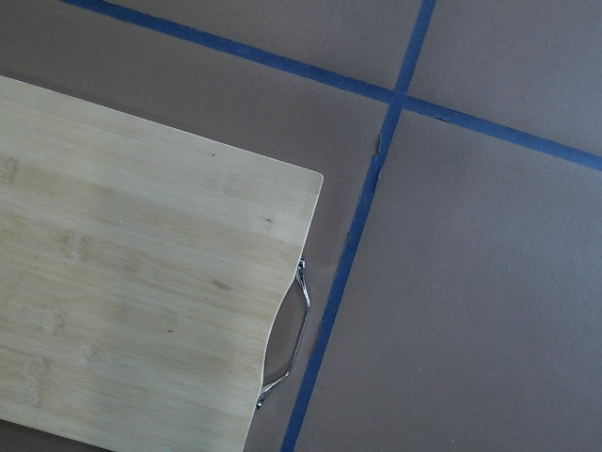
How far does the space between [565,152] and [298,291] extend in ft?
0.754

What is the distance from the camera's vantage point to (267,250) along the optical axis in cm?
31.9

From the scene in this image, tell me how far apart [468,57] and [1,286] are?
384mm

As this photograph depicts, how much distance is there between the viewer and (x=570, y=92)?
12.98 inches

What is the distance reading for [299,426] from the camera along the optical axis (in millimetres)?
336

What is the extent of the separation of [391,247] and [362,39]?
0.518 ft

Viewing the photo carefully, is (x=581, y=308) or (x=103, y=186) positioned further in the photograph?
(x=581, y=308)

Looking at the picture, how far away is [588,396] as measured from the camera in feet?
1.115

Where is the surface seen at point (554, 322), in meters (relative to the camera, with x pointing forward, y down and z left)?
(0.337, 0.076, -0.196)

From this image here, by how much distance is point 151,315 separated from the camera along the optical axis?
318 mm

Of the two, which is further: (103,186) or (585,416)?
(585,416)

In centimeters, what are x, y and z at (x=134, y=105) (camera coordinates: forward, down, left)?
(32.4, -8.8, 12.5)

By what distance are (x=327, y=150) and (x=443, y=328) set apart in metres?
0.163

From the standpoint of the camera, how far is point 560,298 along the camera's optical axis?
336 millimetres

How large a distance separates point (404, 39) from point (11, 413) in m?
0.405

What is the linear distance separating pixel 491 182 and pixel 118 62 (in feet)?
0.964

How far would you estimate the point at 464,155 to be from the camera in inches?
13.00

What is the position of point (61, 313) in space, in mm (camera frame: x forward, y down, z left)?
(316, 64, 175)

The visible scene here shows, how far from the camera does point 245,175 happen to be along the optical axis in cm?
31.7

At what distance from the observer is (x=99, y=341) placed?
1.043 feet
